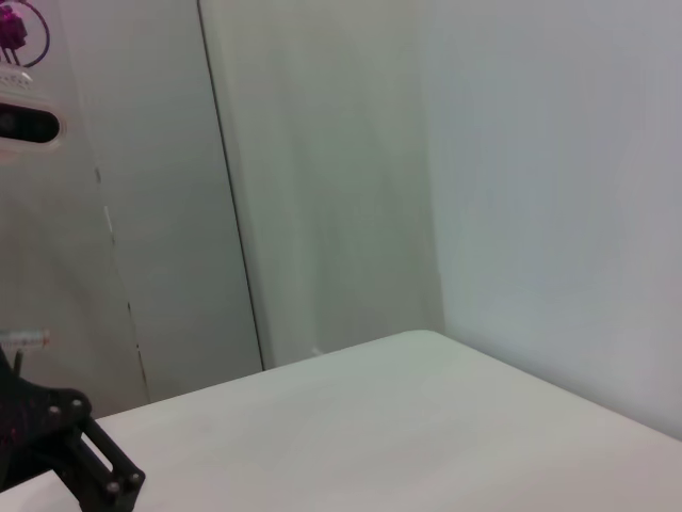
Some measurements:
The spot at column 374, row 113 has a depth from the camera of 114.6 cm.
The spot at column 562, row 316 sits 62.4 cm from the camera.
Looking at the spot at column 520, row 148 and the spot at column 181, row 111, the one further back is the spot at column 181, row 111.
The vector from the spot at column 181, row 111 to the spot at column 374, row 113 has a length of 105.0 cm.
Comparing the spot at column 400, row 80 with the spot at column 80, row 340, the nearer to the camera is the spot at column 400, row 80.
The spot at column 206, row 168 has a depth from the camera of 205.3 cm.
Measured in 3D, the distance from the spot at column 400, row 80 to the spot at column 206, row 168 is 113.6 cm.
